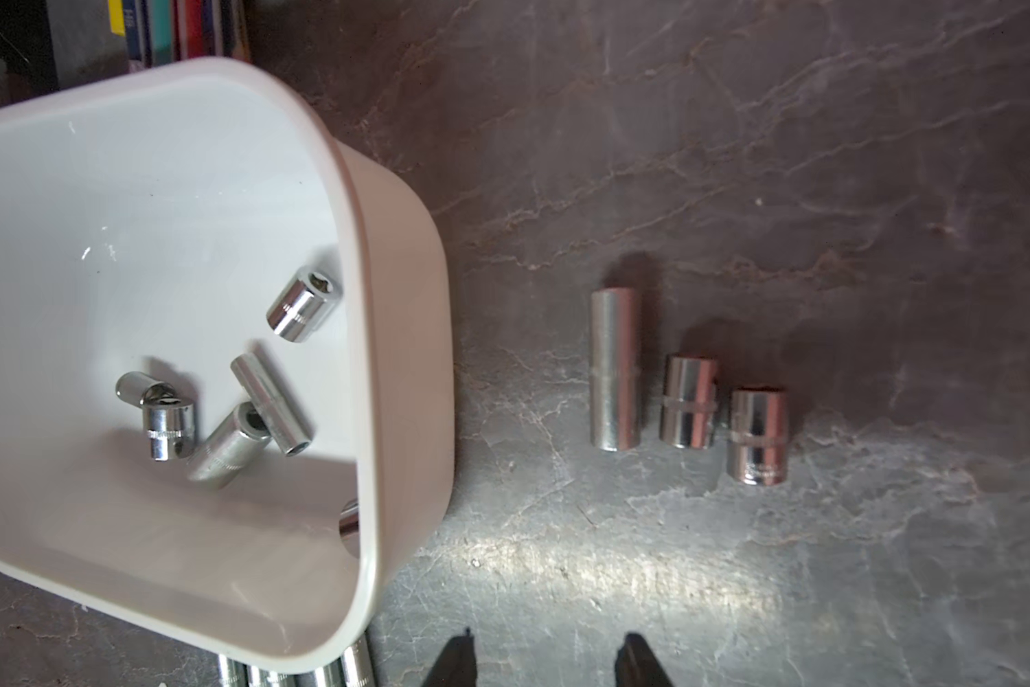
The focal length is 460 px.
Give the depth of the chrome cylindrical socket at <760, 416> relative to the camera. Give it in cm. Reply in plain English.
About 13.1 cm from the camera.

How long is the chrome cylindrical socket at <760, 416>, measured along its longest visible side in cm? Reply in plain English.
Approximately 2.7 cm.

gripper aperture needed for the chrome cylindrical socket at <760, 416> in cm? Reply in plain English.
Around 1.6 cm across.

